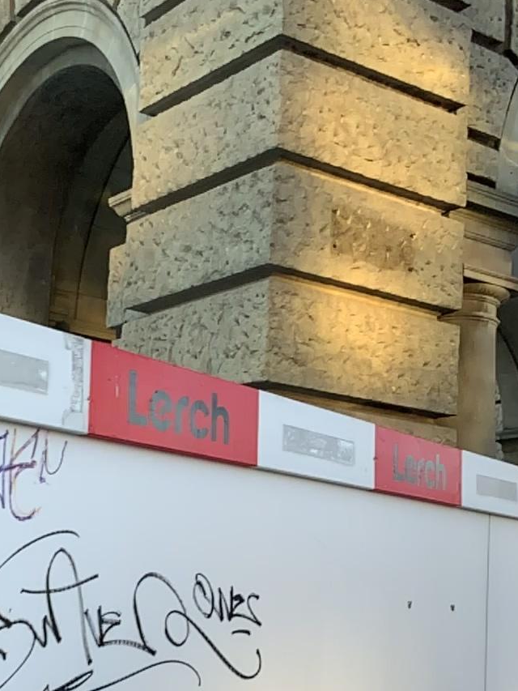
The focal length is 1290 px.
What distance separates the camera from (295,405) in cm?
261

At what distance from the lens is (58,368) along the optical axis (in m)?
1.94

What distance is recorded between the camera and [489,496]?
3.39 metres

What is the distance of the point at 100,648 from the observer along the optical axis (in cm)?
202

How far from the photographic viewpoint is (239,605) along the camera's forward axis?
240 cm

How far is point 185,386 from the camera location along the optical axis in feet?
7.50

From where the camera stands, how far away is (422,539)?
3069mm

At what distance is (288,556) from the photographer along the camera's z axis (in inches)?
101
